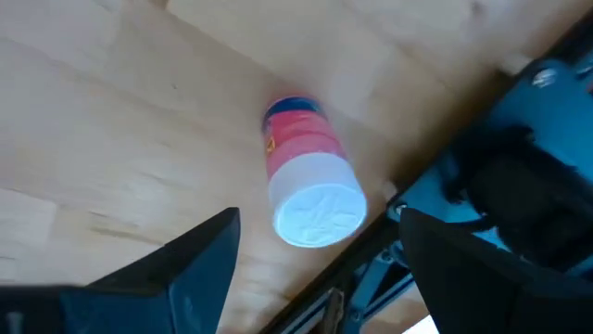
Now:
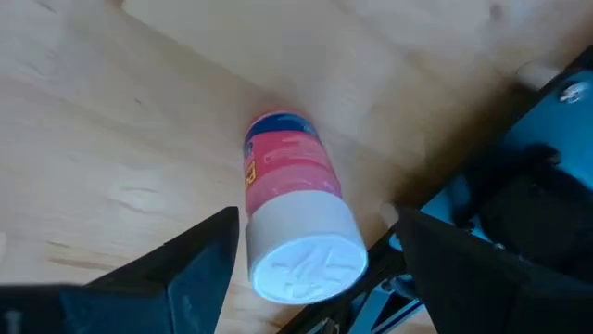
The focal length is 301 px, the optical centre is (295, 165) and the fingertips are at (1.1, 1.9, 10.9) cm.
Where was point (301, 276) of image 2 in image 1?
[314, 219]
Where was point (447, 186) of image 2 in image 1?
[437, 164]
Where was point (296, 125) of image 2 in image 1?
[307, 106]
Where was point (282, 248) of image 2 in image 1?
[300, 195]
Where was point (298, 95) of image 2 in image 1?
[308, 81]
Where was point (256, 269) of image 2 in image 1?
[277, 213]
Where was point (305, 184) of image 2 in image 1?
[315, 149]
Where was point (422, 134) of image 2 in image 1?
[415, 117]
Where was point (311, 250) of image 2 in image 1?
[322, 196]
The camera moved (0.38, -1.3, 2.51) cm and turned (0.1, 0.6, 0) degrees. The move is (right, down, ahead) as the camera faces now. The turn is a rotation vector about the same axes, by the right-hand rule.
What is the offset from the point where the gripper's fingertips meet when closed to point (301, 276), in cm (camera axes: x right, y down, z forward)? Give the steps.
In image 1: (314, 219)
Lens distortion: small
Corrected for the turn = (314, 219) rotated by (-0.1, -0.6, 0) degrees = (311, 220)
Shift in y = 220 − 276 = -56 px
Pixels from centre = 220 − 165 = 55 px
Depth = (focal length × move down − pixels from centre × move ahead) / shift = (301 × (-1.3) − 55 × 2.51) / (-56) = (-391.3 − 138.05) / (-56) = -529.35 / (-56) = 9.5 cm
Right of the camera = (x − centre x) × depth / focal length = (301 − 295) × 9.5 / 301 = 0.2 cm
Down from the camera = (y − centre y) × depth / focal length = (276 − 165) × 9.5 / 301 = 3.5 cm
From the fingertips = (right, down, depth) − fingertips = (0.2, 3.5, 9.5) − (1.1, 1.9, 10.9) = (-0.9, 1.6, -1.4) cm
Would the fingertips close on that exact spot? maybe
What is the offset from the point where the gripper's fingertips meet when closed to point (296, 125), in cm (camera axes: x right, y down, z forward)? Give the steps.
In image 1: (307, 106)
Lens distortion: small
Corrected for the turn = (307, 106) rotated by (-0.1, -0.6, 0) degrees = (304, 107)
Shift in y = 107 − 125 = -18 px
Pixels from centre = 107 − 165 = -58 px
Depth = (focal length × move down − pixels from centre × move ahead) / shift = (301 × (-1.3) − (-58) × 2.51) / (-18) = (-391.3 − (-145.58)) / (-18) = -245.72 / (-18) = 13.7 cm
Right of the camera = (x − centre x) × depth / focal length = (296 − 295) × 13.7 / 301 = 0.0 cm
Down from the camera = (y − centre y) × depth / focal length = (125 − 165) × 13.7 / 301 = -1.8 cm
From the fingertips = (right, down, depth) − fingertips = (0.0, -1.8, 13.7) − (1.1, 1.9, 10.9) = (-1.1, -3.7, 2.8) cm
Would the fingertips close on that exact spot? no
